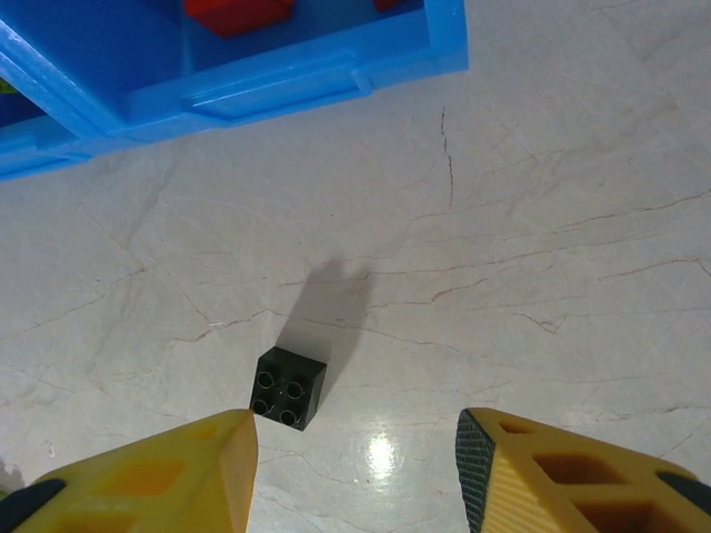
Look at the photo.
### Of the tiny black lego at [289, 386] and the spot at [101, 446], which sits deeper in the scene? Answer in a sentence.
I'd go with the spot at [101, 446].

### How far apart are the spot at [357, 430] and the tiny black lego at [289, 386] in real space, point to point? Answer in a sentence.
My estimate is 4.7 cm.

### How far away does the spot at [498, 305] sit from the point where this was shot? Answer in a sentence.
I'd estimate 20.7 cm.

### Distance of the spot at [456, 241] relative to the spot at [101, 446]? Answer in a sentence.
It comes to 26.7 cm.

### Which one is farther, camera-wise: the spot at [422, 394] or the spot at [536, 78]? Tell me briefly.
The spot at [422, 394], I'd say.

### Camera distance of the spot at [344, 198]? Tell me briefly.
Roughly 22.0 cm from the viewpoint.

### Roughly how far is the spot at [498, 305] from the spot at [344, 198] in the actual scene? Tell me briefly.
About 9.1 cm, straight-line.

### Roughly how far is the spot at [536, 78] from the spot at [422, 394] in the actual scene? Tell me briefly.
approx 15.8 cm

